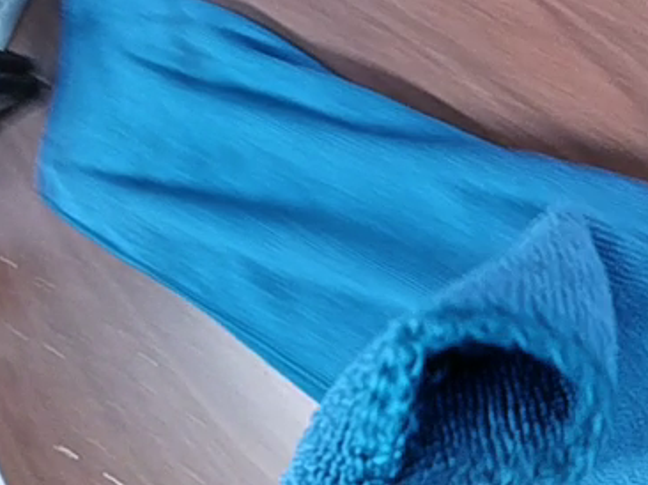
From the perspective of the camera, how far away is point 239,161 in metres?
0.25

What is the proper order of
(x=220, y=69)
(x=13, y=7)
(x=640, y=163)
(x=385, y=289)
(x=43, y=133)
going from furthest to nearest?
1. (x=13, y=7)
2. (x=43, y=133)
3. (x=220, y=69)
4. (x=385, y=289)
5. (x=640, y=163)

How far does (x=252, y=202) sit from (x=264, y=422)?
9.4 cm

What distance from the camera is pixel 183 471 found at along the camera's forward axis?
281 mm

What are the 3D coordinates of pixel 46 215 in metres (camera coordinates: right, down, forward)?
(-0.176, -0.017, 0.355)

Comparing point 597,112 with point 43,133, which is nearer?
point 597,112

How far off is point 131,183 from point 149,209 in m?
0.02

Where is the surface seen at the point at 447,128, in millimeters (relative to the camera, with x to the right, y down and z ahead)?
(42, -39, 201)

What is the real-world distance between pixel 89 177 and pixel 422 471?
0.27 meters

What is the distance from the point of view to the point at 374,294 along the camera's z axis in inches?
8.58

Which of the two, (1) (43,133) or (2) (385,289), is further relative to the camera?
(1) (43,133)

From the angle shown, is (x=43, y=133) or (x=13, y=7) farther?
(x=13, y=7)

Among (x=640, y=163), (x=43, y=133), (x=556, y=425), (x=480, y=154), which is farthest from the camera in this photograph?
(x=43, y=133)

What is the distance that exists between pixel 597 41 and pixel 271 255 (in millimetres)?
148

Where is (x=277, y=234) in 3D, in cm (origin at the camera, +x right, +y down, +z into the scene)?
(-1.9, -0.3, 24.2)

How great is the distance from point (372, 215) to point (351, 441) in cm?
14.0

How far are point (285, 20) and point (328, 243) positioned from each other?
97mm

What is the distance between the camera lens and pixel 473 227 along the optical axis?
7.74 inches

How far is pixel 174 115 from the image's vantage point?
10.79 inches

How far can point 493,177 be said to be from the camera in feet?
0.63

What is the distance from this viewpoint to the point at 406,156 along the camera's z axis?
210 millimetres

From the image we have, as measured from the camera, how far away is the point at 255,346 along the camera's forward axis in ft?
0.82

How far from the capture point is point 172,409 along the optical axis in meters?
0.28
